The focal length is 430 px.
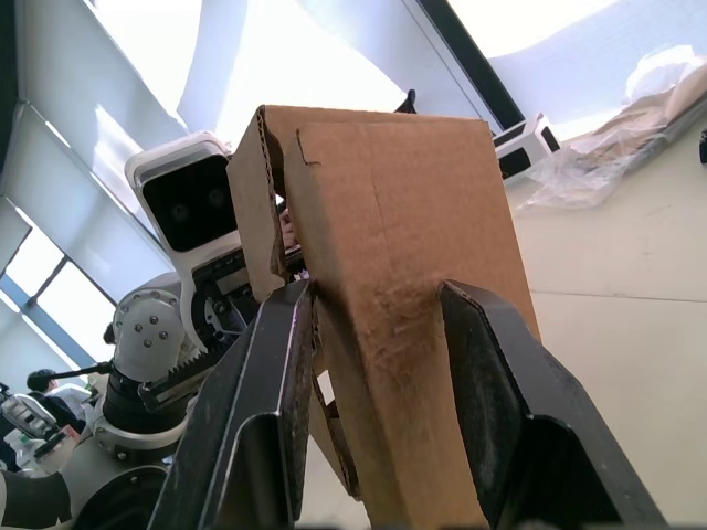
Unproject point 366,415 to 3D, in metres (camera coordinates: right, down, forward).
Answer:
(0.003, 0.033, 0.094)

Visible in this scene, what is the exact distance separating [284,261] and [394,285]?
0.03 m

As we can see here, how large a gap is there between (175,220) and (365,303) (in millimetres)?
128

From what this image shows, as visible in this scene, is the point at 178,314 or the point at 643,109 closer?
the point at 178,314

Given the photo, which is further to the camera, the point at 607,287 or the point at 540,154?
the point at 540,154

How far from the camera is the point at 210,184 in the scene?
0.622 feet

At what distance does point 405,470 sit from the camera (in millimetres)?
92

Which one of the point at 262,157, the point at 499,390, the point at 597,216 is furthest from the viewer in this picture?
the point at 597,216

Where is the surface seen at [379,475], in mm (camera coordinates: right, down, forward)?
(6, 47, 96)

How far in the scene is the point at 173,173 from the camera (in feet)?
0.60

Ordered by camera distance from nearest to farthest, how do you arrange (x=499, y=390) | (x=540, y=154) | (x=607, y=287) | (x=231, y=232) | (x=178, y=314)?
(x=499, y=390) < (x=231, y=232) < (x=178, y=314) < (x=607, y=287) < (x=540, y=154)

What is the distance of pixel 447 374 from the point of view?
10.2cm

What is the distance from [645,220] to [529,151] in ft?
1.11

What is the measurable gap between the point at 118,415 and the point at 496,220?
0.920 ft

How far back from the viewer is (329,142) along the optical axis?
0.09 meters

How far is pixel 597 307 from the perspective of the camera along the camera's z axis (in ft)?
1.10

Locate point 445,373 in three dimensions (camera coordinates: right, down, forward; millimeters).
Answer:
(22, 26, 101)

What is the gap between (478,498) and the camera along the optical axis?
0.07 meters

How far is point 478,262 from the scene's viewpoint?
0.382ft

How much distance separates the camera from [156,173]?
0.18 metres

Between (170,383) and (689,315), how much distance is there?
0.30 m

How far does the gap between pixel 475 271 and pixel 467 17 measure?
3.218 ft

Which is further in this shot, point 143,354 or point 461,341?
point 143,354
